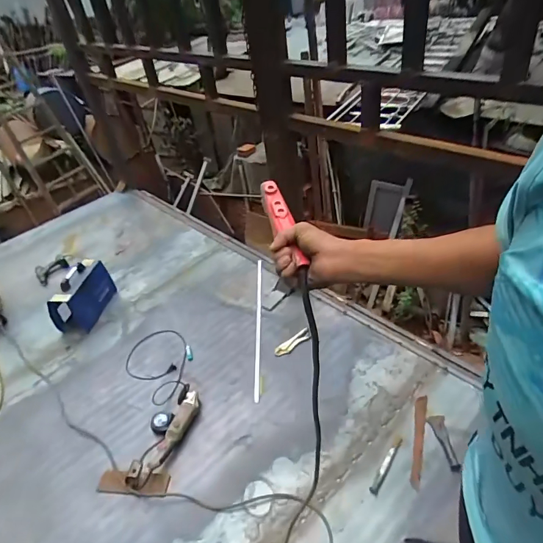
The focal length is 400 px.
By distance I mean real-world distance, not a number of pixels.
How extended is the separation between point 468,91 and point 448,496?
132.8cm

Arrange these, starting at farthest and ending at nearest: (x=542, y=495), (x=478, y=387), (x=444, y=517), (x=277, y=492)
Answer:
1. (x=478, y=387)
2. (x=277, y=492)
3. (x=444, y=517)
4. (x=542, y=495)

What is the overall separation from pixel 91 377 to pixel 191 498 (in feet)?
2.700

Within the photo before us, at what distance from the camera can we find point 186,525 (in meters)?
1.397

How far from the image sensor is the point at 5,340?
2.098m

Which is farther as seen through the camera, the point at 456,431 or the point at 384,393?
the point at 384,393

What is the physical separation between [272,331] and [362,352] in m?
0.472

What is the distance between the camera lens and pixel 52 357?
2.094 metres

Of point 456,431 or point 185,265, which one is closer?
point 456,431

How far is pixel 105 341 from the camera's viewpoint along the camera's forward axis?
211.2cm

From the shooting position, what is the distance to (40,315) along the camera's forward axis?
253.0cm

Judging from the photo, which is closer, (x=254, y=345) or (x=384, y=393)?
(x=384, y=393)

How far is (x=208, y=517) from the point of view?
1.409 meters

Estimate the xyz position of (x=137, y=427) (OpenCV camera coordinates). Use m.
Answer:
(-0.564, 0.659, 1.704)

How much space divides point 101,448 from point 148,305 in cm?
81.3

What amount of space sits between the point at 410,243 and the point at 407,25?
0.928m

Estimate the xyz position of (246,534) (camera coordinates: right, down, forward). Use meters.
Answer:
(-0.082, 0.872, 1.343)

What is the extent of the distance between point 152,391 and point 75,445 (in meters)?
0.357

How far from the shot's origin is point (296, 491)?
4.685 ft

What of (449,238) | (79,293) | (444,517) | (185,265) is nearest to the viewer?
(449,238)

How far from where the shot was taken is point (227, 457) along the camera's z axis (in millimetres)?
1545

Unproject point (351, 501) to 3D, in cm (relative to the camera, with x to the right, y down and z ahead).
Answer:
(27.5, 78.9, 139.0)

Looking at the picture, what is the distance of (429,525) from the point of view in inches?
50.38
